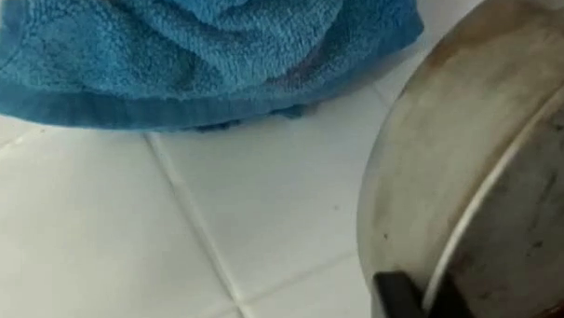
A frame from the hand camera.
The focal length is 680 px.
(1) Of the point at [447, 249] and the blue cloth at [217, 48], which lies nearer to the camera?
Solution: the point at [447, 249]
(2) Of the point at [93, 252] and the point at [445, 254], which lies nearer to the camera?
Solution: the point at [445, 254]
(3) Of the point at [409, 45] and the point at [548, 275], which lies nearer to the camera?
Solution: the point at [548, 275]
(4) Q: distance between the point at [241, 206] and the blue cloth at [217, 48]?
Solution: 8 cm
